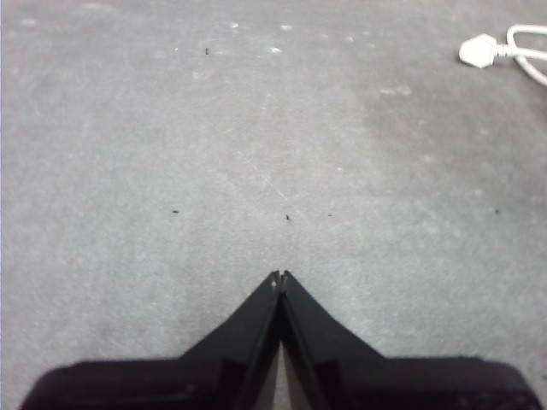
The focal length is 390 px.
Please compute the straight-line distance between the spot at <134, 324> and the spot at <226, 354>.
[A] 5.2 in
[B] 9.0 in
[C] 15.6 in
[A]
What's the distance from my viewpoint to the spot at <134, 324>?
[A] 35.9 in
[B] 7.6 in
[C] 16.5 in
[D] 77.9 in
[B]
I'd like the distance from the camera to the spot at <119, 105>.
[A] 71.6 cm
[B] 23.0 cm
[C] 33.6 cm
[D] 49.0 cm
[C]
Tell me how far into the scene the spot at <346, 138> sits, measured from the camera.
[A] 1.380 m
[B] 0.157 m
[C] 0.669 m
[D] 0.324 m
[D]
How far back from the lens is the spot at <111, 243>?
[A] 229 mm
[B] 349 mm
[A]
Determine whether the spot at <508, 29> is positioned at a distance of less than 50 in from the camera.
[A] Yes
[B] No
[A]
